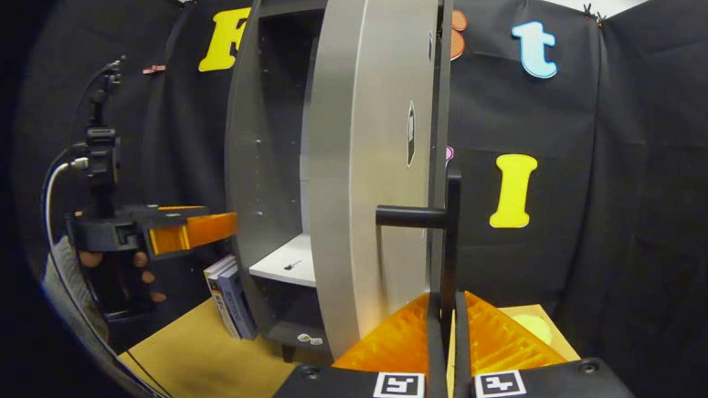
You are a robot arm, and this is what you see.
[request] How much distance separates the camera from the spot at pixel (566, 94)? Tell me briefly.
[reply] I'd estimate 82.6 cm.
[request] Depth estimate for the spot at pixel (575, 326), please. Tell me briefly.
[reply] I'd say 89.6 cm.
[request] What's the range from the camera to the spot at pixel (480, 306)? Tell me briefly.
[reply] 11.6 cm.
